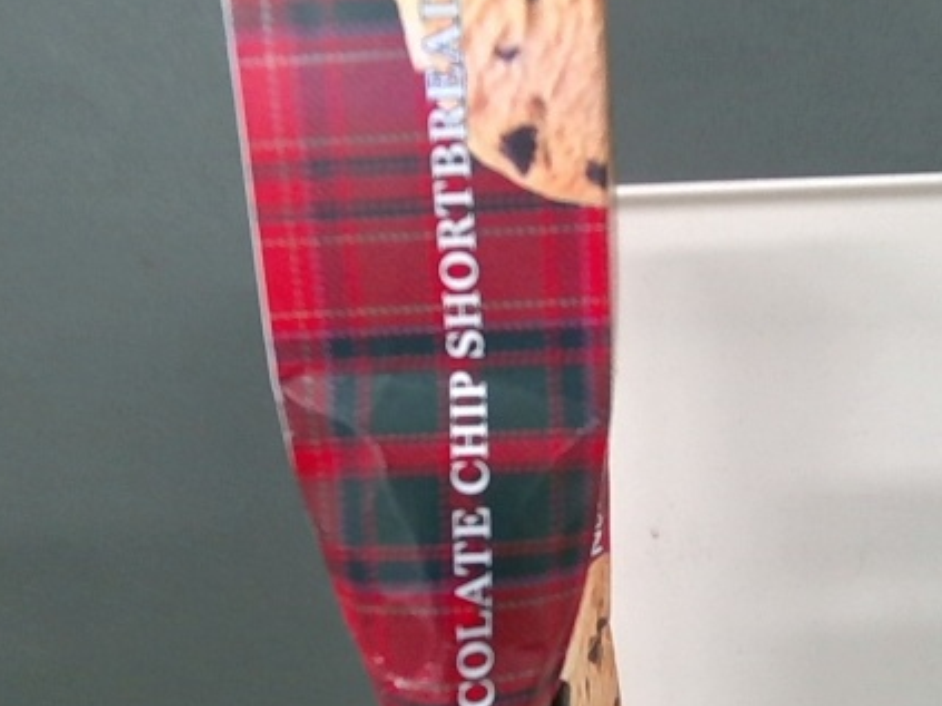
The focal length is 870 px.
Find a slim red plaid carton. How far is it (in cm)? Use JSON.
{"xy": [419, 47], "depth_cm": 7.4}
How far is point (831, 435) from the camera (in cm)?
32.4
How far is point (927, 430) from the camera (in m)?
0.323
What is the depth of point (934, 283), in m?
0.310
